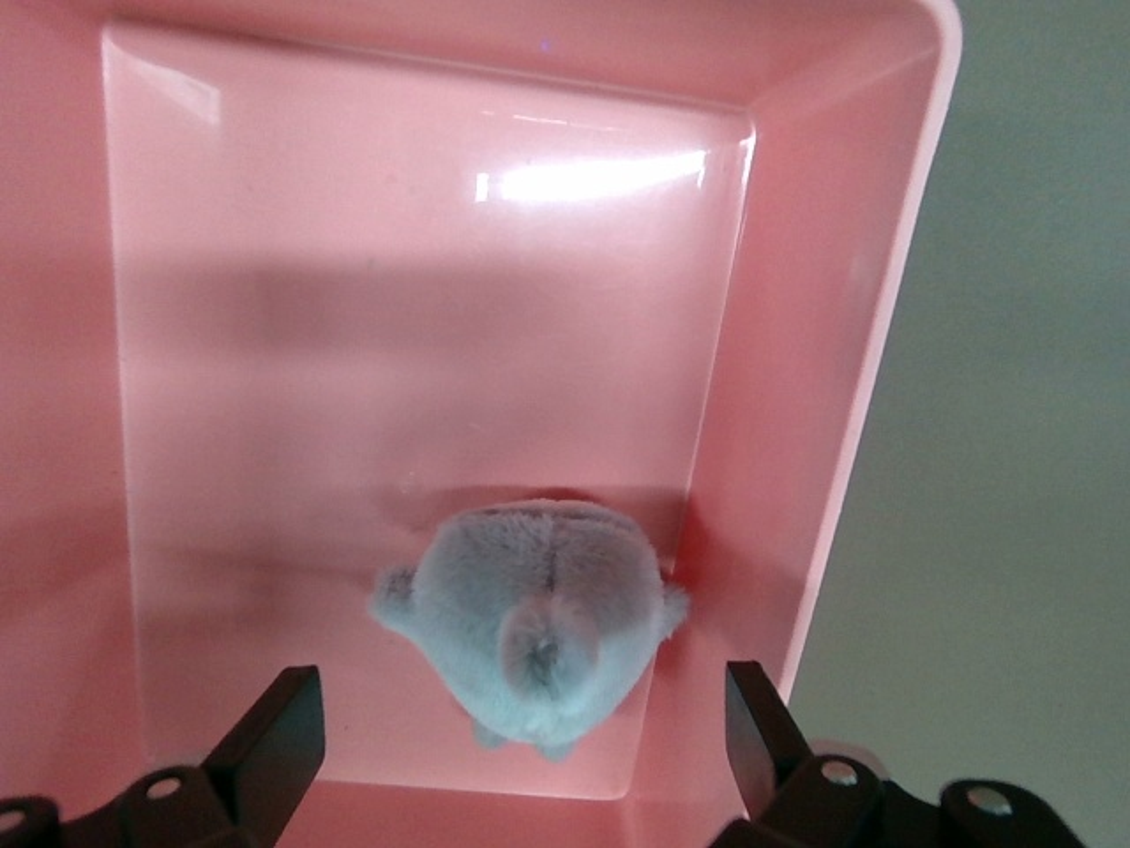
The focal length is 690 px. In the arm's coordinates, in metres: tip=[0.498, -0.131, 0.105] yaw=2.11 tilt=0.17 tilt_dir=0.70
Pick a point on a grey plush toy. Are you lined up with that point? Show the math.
Grey plush toy: at (539, 608)
Spot straight below the gripper: (526, 610)
Error right in the image ≈ 0.004 m
Error up in the image ≈ 0.000 m
Image right, in the arm's axes = (cos(yaw), sin(yaw)) = (cos(2.11), sin(2.11)) = (-0.513, 0.858)
Image up, in the arm's axes = (-sin(yaw), cos(yaw)) = (-0.858, -0.513)
Move = error right · image right + error up · image up = 0.004 · (-0.513, 0.858) + 0.000 · (-0.858, -0.513) = (-0.002, 0.003) m
New position = tip + move = (0.498, -0.131) + (-0.002, 0.003) = (0.496, -0.128) m
Length of the move = √((-0.002)² + 0.003²) = 0.004 m
Lined up (within 0.02 m)? 0.004 < 0.02, so yes
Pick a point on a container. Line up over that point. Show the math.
Container: at (359, 272)
Spot straight below the gripper: (526, 610)
Error right in the image ≈ -0.057 m
Error up in the image ≈ 0.089 m
Image right, in the arm's axes = (cos(yaw), sin(yaw)) = (cos(2.11), sin(2.11)) = (-0.513, 0.858)
Image up, in the arm's axes = (-sin(yaw), cos(yaw)) = (-0.858, -0.513)
Move = error right · image right + error up · image up = -0.057 · (-0.513, 0.858) + 0.089 · (-0.858, -0.513) = (-0.047, -0.095) m
New position = tip + move = (0.498, -0.131) + (-0.047, -0.095) = (0.451, -0.226) m
Length of the move = √((-0.047)² + (-0.095)²) = 0.106 m
Lined up before the move (within 0.02 m)? 0.106 ≥ 0.02, so no
